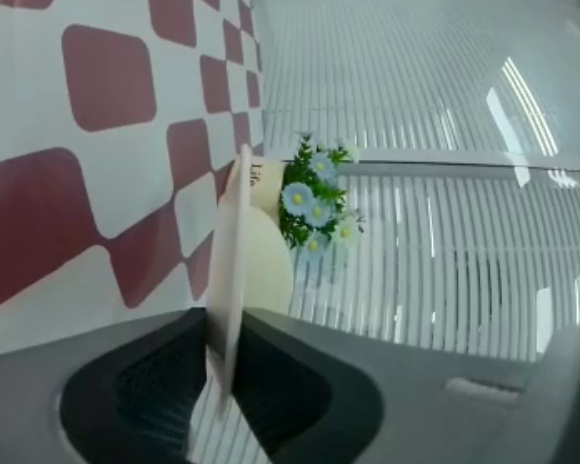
**Question:** How far away does the surface at (55, 302) sit from the point where this was shot?
**Answer:** 4.1 inches

**Question:** For this image, is the surface at (194, 271) less than 5 inches away from the camera?
**Answer:** No

**Question:** Along the viewing direction, how far away is the surface at (35, 10)?
**Answer:** 2.1 inches

**Question:** How far is the surface at (280, 371) from me, looking through this camera?
**Answer:** 3.2 inches

**Question:** What depth would a depth sensor at the camera report for the surface at (284, 399)?
**Answer:** 3.2 inches

**Question:** So how far away from us is the surface at (62, 269) in this picture?
**Answer:** 4.2 inches

**Question:** Give an estimate of the distance between the surface at (55, 302) and the surface at (280, 371).
**Answer:** 5.1 inches

